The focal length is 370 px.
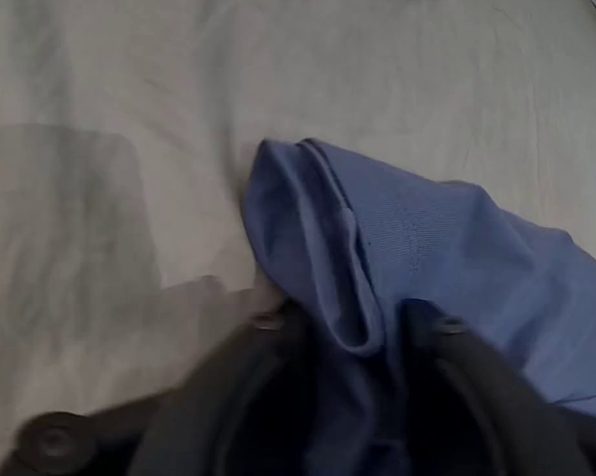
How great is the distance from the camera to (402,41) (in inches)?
7.29

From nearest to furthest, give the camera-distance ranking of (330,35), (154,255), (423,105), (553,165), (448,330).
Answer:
1. (448,330)
2. (154,255)
3. (330,35)
4. (423,105)
5. (553,165)

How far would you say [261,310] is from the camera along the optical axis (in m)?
0.125

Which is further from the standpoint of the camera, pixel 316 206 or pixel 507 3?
pixel 507 3

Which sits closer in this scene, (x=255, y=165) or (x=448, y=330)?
(x=448, y=330)

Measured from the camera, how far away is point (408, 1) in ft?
0.642

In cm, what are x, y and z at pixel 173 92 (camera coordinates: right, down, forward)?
(-4.6, -4.9, 11.9)

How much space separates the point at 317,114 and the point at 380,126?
0.118ft

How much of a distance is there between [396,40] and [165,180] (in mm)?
152

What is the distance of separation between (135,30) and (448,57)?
0.194m

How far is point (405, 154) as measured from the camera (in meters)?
0.173

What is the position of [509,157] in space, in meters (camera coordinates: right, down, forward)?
(0.151, -0.052, 0.230)

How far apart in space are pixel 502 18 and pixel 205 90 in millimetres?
328

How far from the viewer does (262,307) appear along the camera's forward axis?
0.125 meters

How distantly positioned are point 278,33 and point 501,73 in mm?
214

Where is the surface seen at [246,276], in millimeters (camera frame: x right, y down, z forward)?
(-17, 13, 124)

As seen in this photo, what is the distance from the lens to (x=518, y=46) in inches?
11.22

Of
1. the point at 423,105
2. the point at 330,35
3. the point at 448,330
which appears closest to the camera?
the point at 448,330

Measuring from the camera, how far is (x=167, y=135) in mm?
118

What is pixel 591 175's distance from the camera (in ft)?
1.118

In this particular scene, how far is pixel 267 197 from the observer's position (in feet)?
0.387

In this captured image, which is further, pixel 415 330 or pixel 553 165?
pixel 553 165

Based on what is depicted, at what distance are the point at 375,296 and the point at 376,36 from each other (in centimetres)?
14.4
